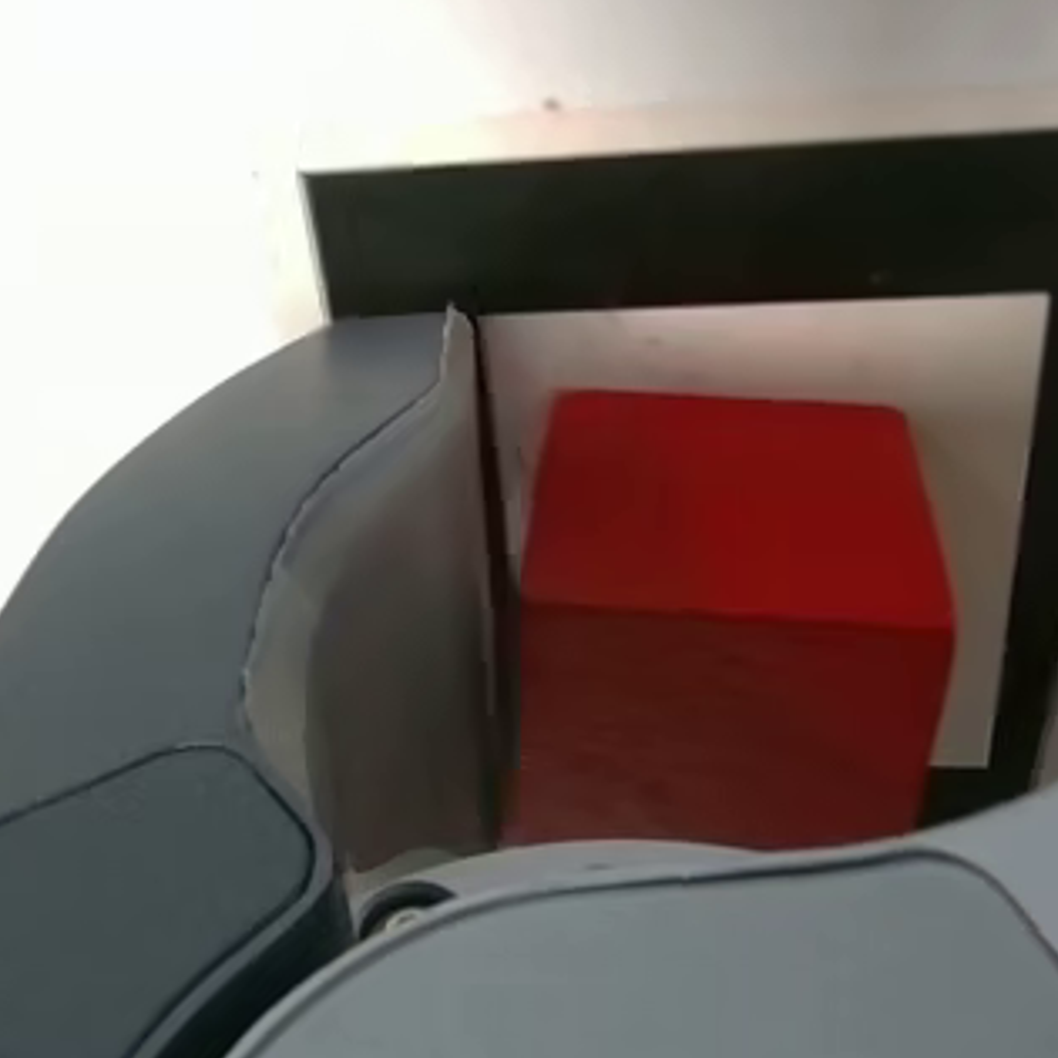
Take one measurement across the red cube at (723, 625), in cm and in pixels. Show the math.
Actual size: about 3.7 cm
Edge pixels: (527, 614), (952, 638)
Size in the image = sqrt((952 - 527)^2 + (638 - 614)^2) = 426 px
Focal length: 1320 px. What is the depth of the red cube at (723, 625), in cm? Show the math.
Depth = focal length * actual size / size in the image = 1320 * 3.7 / 426 = 11.5 cm
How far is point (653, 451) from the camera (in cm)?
13.9
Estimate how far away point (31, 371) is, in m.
0.164
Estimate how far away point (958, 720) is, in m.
0.172
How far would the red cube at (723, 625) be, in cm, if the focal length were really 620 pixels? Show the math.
Depth = focal length * actual size / size in the image = 620 * 3.7 / 426 = 5.4 cm
